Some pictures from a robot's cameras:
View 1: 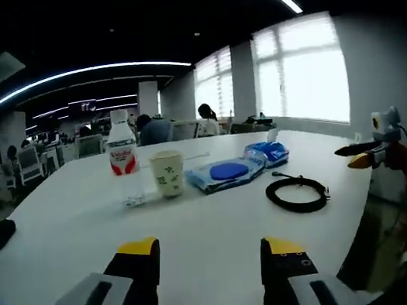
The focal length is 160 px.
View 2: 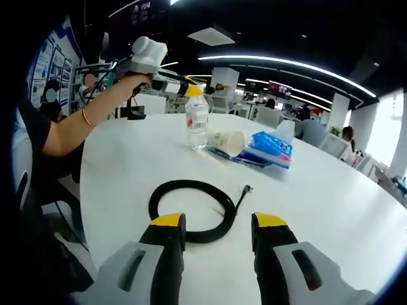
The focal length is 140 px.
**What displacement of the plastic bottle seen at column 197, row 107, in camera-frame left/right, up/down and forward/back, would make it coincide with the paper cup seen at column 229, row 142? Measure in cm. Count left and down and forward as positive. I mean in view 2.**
(-8.2, 8.1, 4.0)

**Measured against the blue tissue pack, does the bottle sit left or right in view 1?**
left

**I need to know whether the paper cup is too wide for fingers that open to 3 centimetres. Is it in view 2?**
yes

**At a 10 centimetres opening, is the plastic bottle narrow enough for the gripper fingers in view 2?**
yes

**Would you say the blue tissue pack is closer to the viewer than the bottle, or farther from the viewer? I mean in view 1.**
farther

